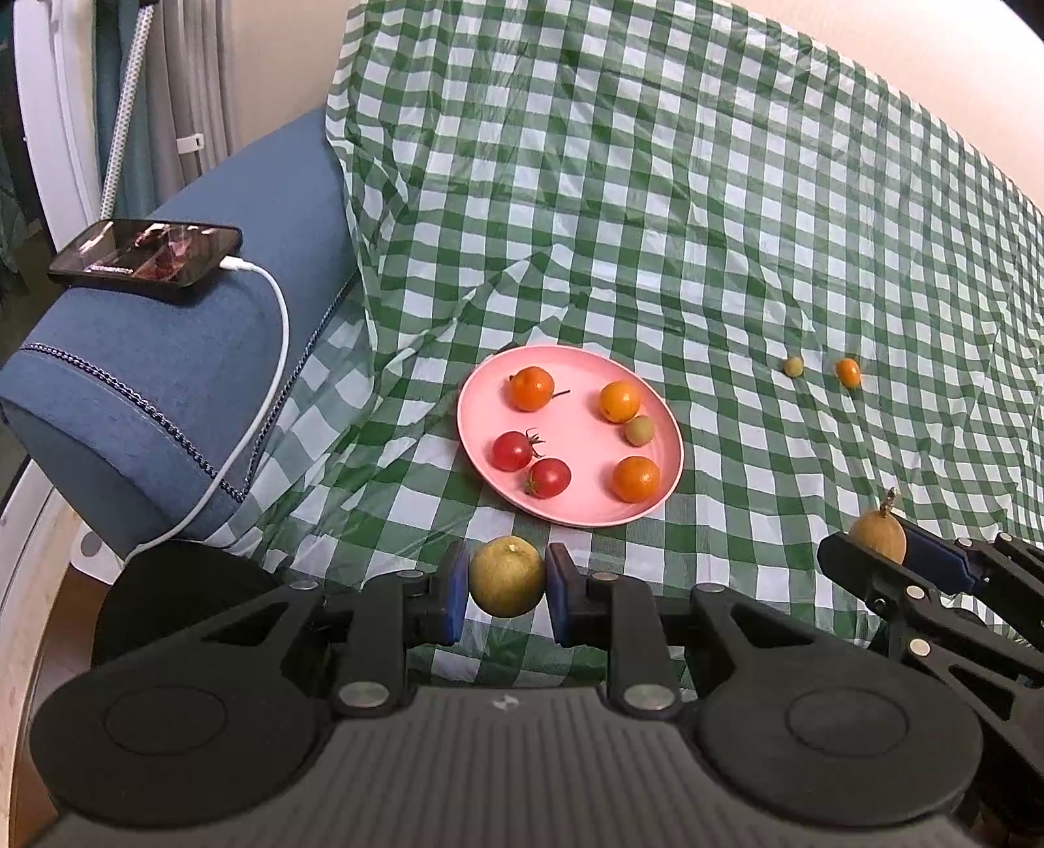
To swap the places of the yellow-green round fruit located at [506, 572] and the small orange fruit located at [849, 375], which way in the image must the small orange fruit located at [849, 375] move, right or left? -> left
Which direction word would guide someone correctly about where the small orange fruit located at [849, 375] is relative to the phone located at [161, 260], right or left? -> right
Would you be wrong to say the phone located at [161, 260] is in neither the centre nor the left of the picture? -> yes
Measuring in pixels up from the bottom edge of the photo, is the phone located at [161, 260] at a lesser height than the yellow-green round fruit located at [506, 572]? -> no
